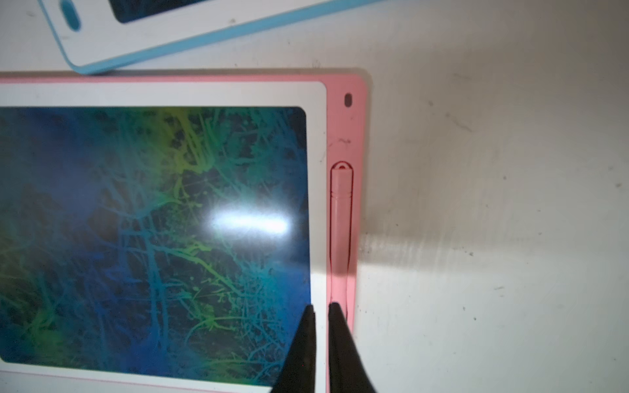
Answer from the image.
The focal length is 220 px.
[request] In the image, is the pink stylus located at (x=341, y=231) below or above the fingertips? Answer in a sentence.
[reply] In the image, the pink stylus located at (x=341, y=231) is above the fingertips.
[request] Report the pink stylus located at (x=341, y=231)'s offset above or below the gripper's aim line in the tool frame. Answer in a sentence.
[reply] The gripper's vertical error to the pink stylus located at (x=341, y=231), expressed in its own frame, is 2.4 cm up.
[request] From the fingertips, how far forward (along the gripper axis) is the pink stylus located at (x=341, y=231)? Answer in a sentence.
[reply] Moving straight along its axis, the tool tip reaches the level of the pink stylus located at (x=341, y=231) after 2.8 cm.
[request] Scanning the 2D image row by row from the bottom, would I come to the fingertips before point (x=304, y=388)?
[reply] No.
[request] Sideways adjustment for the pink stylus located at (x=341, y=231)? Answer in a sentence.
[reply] Taken left-right from the claw, the pink stylus located at (x=341, y=231) is located 1.2 cm right.
